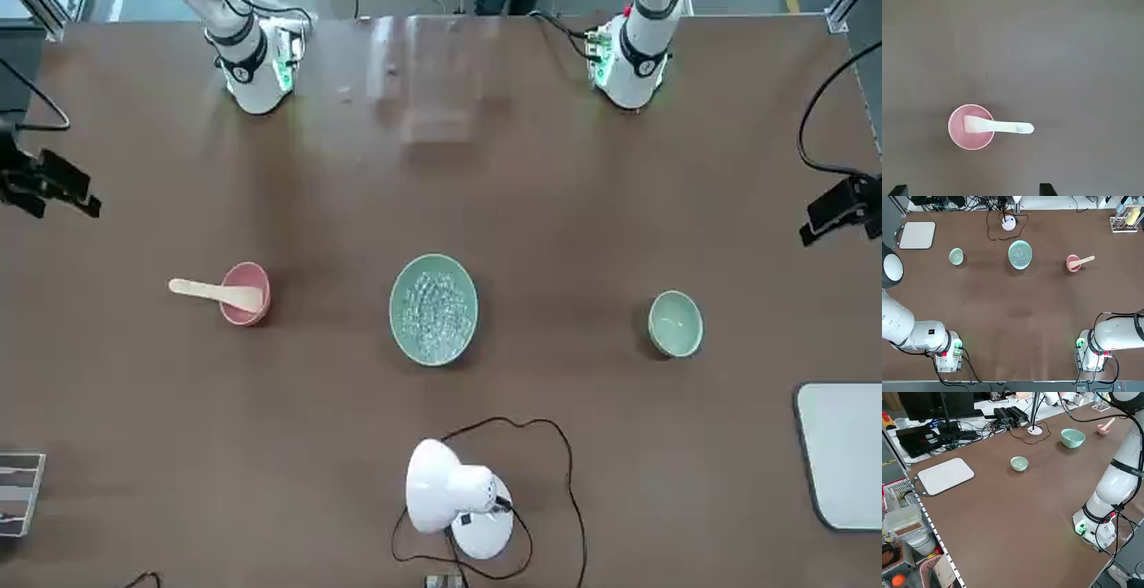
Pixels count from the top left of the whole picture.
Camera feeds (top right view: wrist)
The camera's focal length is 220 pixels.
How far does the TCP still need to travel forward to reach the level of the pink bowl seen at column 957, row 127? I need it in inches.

The remaining forward travel before the fingers are even with the pink bowl seen at column 957, row 127 is 17.3 inches.

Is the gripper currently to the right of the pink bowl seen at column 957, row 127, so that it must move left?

yes

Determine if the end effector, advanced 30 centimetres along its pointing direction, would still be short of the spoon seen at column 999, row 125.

yes

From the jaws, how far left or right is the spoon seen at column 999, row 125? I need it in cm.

Measured left/right from the fingertips, the spoon seen at column 999, row 125 sits 3.4 centimetres to the right.

